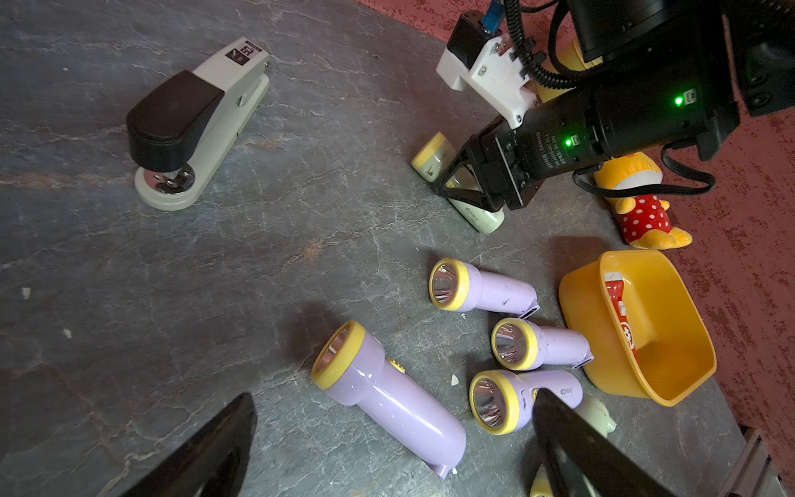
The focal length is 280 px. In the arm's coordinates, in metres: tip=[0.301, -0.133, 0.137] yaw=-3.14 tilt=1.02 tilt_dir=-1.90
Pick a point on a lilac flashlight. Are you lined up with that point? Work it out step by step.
Lilac flashlight: at (362, 378)
Where the gripper would land if lowered vertically: (309, 400)
Gap right in the picture ≈ 0.022 m
Gap up in the picture ≈ 0.012 m
Picture right, in the arm's axes = (cos(yaw), sin(yaw)) = (cos(-3.14), sin(-3.14)) = (-1.000, -0.002)
Picture up, in the arm's axes = (-sin(yaw), cos(yaw)) = (0.002, -1.000)
Move = gap right * picture right + gap up * picture up = 0.022 * (-1.000, -0.002) + 0.012 * (0.002, -1.000) = (-0.022, -0.012) m
New position = tip + move = (0.301, -0.133) + (-0.022, -0.012) = (0.279, -0.145) m
Distance to move = sqrt((-0.022)^2 + (-0.012)^2) = 0.025 m
Lined up (within 0.02 m)? 0.025 >= 0.02, so no
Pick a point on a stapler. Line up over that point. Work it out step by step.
Stapler: at (186, 123)
Where the gripper would land if lowered vertically: (309, 400)
Gap right in the picture ≈ -0.104 m
Gap up in the picture ≈ 0.136 m
Picture right, in the arm's axes = (cos(yaw), sin(yaw)) = (cos(-3.14), sin(-3.14)) = (-1.000, -0.002)
Picture up, in the arm's axes = (-sin(yaw), cos(yaw)) = (0.002, -1.000)
Move = gap right * picture right + gap up * picture up = -0.104 * (-1.000, -0.002) + 0.136 * (0.002, -1.000) = (0.104, -0.136) m
New position = tip + move = (0.301, -0.133) + (0.104, -0.136) = (0.405, -0.269) m
Distance to move = sqrt(0.104^2 + (-0.136)^2) = 0.171 m
Lined up to begin with (within 0.02 m)? 0.171 >= 0.02, so no
